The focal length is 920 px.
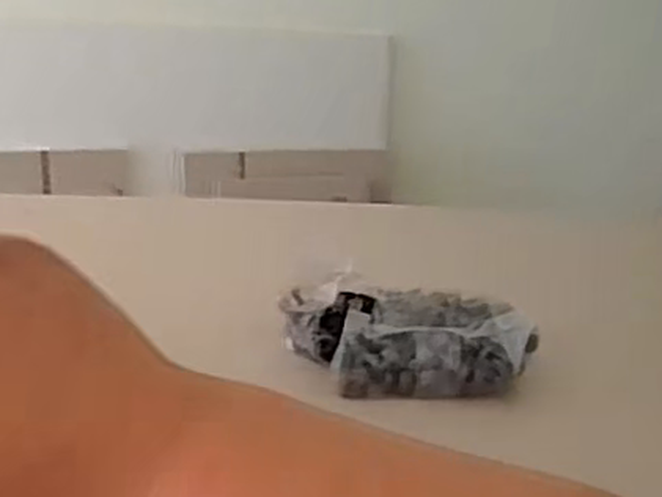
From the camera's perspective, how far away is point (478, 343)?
1.288 ft

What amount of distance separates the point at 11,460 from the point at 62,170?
3.755 ft

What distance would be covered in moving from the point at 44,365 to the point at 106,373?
17mm

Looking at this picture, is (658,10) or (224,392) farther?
(658,10)

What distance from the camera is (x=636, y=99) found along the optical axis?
1930 millimetres

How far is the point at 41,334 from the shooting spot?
0.837ft

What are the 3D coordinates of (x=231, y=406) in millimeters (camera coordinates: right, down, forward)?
(-28, 45, 261)

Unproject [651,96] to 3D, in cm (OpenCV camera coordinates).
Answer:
(67.1, -31.8, 189.1)

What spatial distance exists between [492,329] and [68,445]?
7.84 inches

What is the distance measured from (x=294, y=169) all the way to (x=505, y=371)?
1.051 metres

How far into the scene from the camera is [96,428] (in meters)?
0.250

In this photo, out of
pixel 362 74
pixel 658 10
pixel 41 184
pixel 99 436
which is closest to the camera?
pixel 99 436

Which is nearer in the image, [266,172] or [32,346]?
[32,346]

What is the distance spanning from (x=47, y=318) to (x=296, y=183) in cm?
116.4

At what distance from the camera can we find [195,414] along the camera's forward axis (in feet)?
0.845

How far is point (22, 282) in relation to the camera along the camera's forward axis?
26.3 centimetres

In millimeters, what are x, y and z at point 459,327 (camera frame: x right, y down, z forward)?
(56, 34, 393)

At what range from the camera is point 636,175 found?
1.944 m

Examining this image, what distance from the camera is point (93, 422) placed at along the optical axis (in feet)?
0.821

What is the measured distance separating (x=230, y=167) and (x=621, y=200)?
0.981 m

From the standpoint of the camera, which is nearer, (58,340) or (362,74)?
(58,340)

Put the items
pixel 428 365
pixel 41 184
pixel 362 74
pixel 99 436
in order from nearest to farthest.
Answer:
pixel 99 436, pixel 428 365, pixel 41 184, pixel 362 74

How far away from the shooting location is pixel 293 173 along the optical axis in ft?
4.644
